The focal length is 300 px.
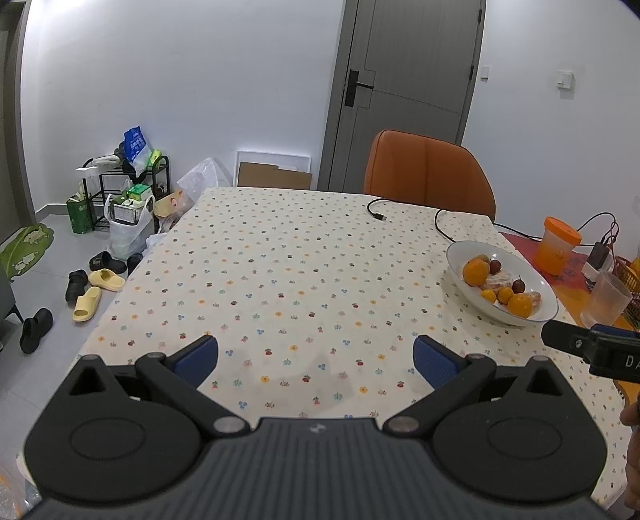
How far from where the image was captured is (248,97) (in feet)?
5.001

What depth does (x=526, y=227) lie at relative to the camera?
1.108 m

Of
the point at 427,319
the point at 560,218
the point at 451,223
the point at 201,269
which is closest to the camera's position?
the point at 427,319

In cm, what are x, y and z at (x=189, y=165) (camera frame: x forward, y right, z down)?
(172.5, -83.7, -66.0)

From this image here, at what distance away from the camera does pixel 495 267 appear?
0.446 meters

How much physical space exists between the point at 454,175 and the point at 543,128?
685mm

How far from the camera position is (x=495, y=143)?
1315 millimetres

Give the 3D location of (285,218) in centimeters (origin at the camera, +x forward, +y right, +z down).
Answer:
(52.6, -5.9, -8.6)

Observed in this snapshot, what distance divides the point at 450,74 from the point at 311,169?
3.632ft

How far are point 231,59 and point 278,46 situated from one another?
28.3cm

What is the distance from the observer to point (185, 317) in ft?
0.971

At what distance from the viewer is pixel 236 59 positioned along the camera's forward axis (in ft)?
4.536

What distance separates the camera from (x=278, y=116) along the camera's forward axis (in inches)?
63.11

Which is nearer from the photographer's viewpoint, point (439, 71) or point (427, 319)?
point (427, 319)

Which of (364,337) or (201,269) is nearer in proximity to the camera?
(364,337)

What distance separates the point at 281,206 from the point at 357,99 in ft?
4.407

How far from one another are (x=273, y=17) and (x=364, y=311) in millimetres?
1766

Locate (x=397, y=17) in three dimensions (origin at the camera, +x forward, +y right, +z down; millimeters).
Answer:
(1248, 470, -1475)

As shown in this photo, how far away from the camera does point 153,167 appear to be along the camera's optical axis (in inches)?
60.55

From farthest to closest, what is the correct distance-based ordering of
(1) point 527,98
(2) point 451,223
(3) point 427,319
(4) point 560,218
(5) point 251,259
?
1. (1) point 527,98
2. (4) point 560,218
3. (2) point 451,223
4. (5) point 251,259
5. (3) point 427,319

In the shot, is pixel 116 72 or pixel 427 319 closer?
pixel 427 319

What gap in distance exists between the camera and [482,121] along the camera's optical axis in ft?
4.660

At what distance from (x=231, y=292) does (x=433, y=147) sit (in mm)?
755
